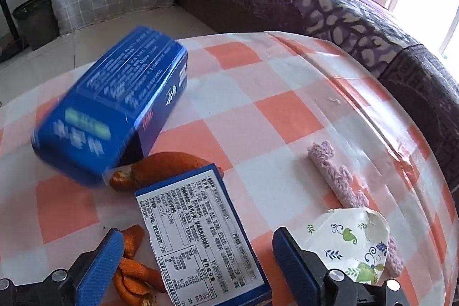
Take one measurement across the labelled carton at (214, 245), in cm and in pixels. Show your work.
True size ≈ 5.3 cm
Edge pixels: (158, 267), (245, 233)
Size in the image = √((245 - 158)² + (267 - 233)²) = 93 px
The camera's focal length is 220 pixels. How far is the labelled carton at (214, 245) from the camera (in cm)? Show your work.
Depth = focal length × true size / size in the image = 220 × 5.3 / 93 = 12.5 cm
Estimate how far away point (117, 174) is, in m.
0.156
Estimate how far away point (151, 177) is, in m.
0.151
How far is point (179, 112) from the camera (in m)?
0.201
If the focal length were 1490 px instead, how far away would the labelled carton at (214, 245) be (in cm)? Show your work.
Depth = focal length × true size / size in the image = 1490 × 5.3 / 93 = 84.9 cm
